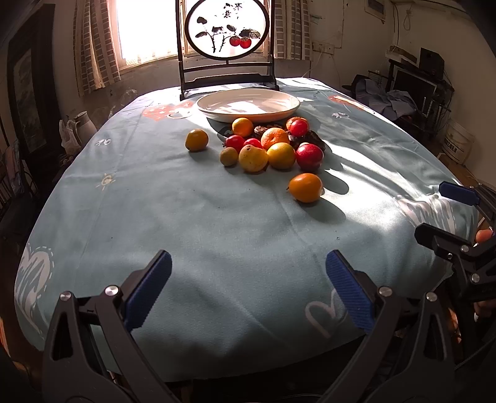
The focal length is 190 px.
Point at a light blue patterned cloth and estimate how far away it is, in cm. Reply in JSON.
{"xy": [248, 298], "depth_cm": 13.0}
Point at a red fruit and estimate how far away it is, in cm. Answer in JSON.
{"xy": [298, 128], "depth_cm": 29.1}
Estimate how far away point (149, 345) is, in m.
0.098
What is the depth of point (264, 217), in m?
0.204
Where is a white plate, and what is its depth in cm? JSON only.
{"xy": [260, 105], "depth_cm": 46.8}
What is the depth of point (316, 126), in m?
0.377
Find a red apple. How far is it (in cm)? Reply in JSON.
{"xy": [309, 154], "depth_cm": 24.5}
